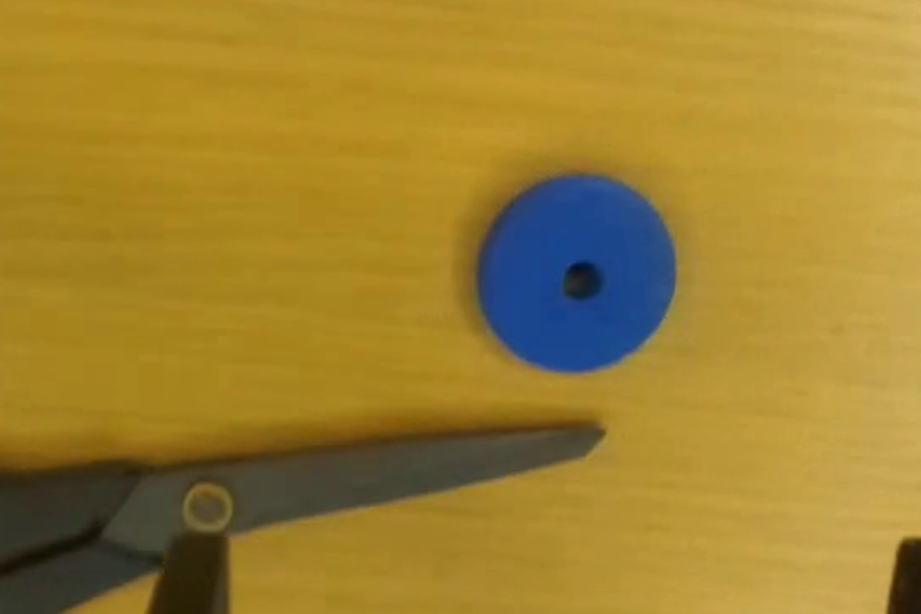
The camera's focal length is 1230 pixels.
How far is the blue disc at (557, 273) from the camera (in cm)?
23.6
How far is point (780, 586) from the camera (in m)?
0.267
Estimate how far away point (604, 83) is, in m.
0.233
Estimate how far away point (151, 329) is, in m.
0.246
